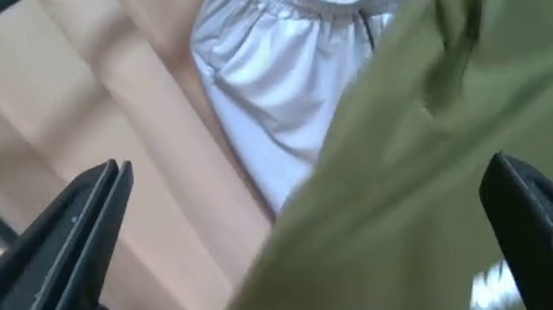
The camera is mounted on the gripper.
Along the camera's viewing axis, the point at [46, 110] is 610 mm out.
The point at [314, 106] appears at a camera distance of 620 mm.
The depth of the point at [174, 76] is 628 mm.
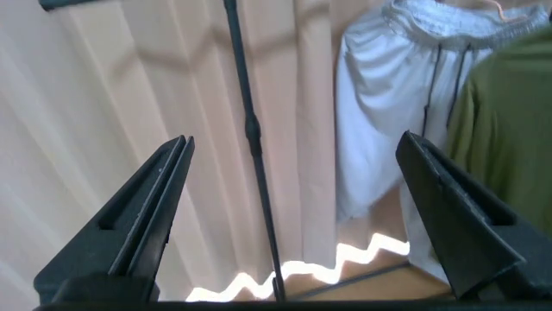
Along the camera's viewing axis, the point at [389, 263] is 1177 mm out.
The point at [434, 42] appears at a camera distance of 577 mm.
The depth of the point at [91, 16] is 587 mm.
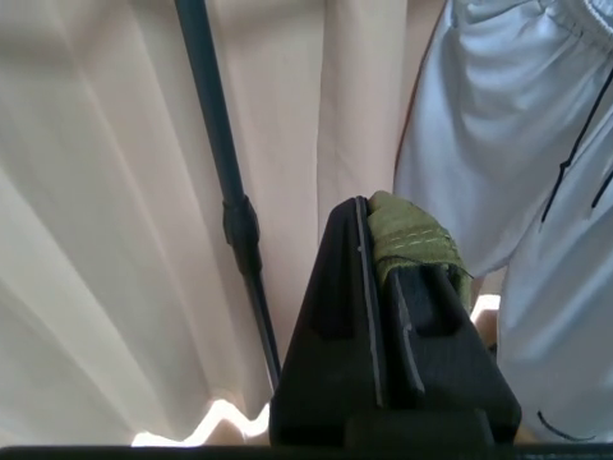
Along the camera's viewing axis, the point at [19, 132] is 450 mm out.
The point at [79, 171] appears at a camera distance of 525 mm.
The depth of the point at [55, 313] is 662 mm.
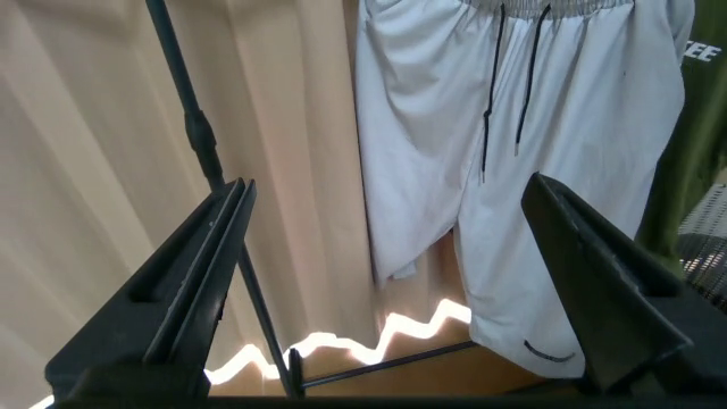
Along the camera's viewing axis, the point at [303, 124] is 730 mm out.
The point at [584, 84] appears at a camera distance of 421 mm.
The depth of the point at [442, 347] is 1086 mm.
